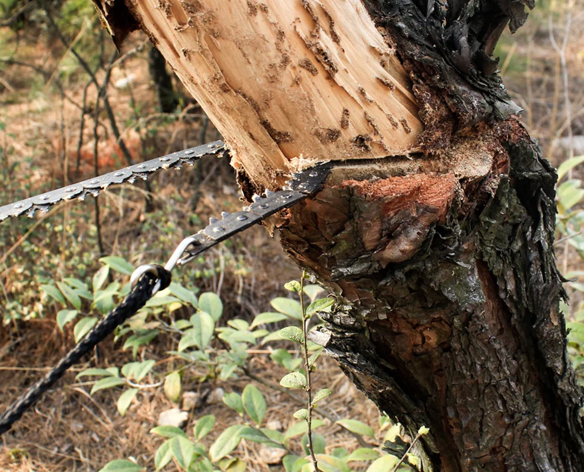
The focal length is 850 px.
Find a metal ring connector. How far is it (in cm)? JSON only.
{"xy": [167, 266], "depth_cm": 42.0}
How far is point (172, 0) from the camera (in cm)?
44.4
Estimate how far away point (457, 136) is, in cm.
50.4
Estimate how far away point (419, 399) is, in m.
0.53
